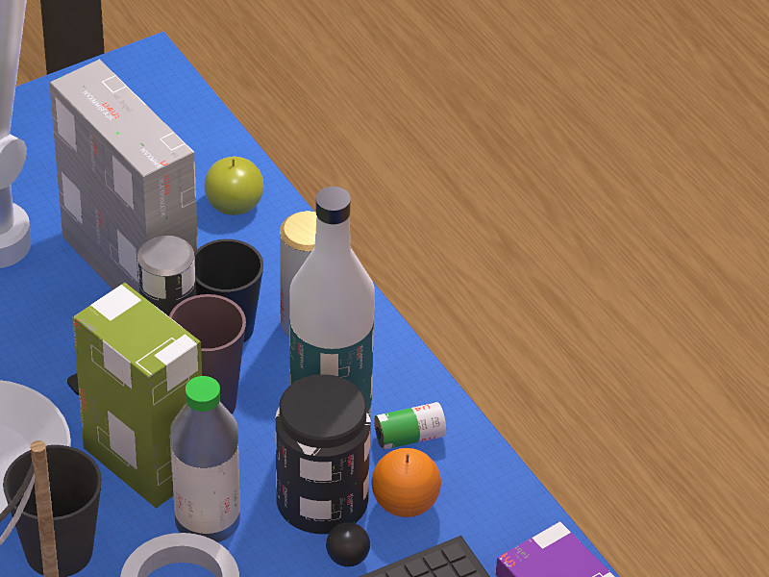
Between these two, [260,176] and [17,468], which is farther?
[260,176]

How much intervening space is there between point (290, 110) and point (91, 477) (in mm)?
1796

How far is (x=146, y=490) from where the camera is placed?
2.615m

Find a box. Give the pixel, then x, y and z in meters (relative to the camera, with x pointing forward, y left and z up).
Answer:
(133, 387), at (2.524, 0.222, -0.087)

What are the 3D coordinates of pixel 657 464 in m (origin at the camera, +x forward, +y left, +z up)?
(3.809, -0.363, -0.235)

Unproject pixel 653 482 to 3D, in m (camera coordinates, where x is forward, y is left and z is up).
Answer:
(3.788, -0.356, -0.257)

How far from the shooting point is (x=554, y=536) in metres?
2.574

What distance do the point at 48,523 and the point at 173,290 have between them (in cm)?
37.3

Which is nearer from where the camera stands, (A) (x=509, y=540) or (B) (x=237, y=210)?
(A) (x=509, y=540)

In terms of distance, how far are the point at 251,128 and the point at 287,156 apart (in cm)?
8.1

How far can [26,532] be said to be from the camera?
2.513 meters

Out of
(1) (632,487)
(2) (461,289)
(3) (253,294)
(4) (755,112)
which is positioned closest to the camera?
(3) (253,294)

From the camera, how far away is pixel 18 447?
104.85 inches

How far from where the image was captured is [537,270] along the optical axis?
405.5 centimetres

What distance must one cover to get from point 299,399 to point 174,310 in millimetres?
175

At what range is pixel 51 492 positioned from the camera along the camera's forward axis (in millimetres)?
2574

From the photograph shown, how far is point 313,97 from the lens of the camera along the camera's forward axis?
4.298 meters

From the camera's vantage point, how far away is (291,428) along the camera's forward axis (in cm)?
251.5
